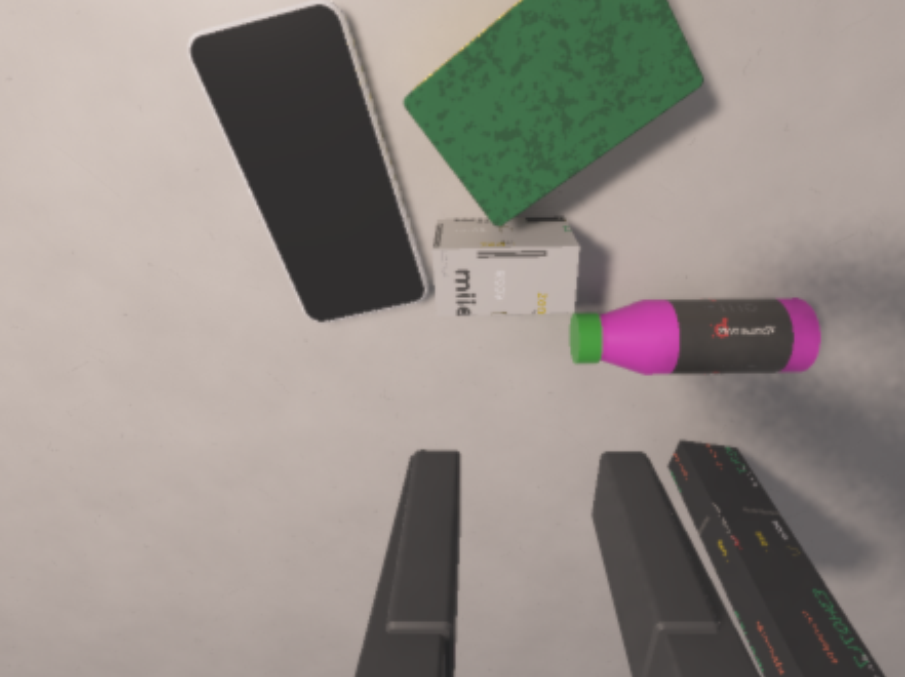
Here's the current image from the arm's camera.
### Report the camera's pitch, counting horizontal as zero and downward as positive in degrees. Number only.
59

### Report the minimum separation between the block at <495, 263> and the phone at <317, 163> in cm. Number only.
0.7

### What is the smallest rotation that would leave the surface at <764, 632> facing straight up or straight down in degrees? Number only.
90

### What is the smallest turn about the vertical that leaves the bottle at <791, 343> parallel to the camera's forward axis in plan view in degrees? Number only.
86

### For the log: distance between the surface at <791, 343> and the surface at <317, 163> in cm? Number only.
27.1

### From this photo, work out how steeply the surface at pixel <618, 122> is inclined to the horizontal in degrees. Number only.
0

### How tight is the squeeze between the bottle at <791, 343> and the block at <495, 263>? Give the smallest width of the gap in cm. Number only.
1.6

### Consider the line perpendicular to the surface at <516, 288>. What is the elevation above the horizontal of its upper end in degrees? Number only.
90

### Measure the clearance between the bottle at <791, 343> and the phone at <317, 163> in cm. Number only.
8.6

